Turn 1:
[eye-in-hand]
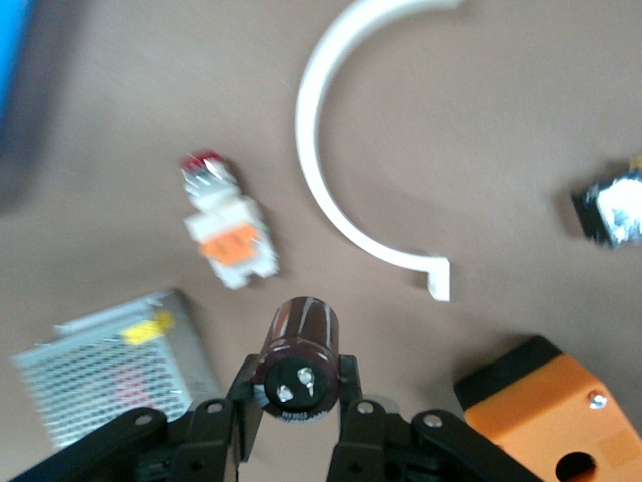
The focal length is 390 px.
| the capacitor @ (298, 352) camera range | 12.7 cm |
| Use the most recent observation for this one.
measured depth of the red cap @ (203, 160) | 23.1 cm |
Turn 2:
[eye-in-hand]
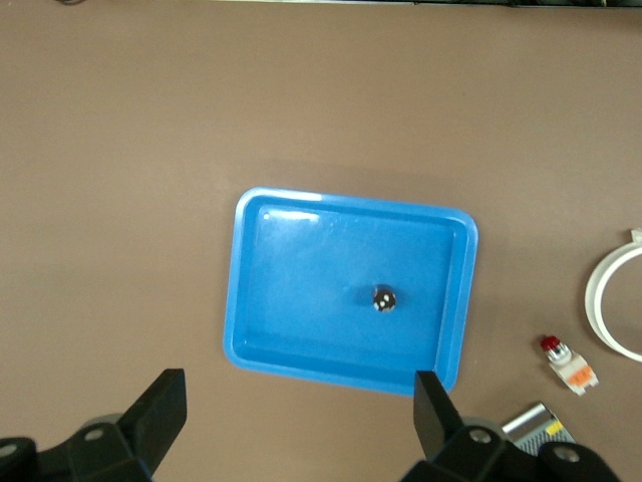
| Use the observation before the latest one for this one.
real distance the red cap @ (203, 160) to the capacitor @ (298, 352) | 14.9 cm |
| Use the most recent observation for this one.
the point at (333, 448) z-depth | 59.0 cm |
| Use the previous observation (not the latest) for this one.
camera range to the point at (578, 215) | 24.3 cm |
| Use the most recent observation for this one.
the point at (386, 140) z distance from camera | 55.0 cm |
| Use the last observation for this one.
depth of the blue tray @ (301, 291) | 57.8 cm |
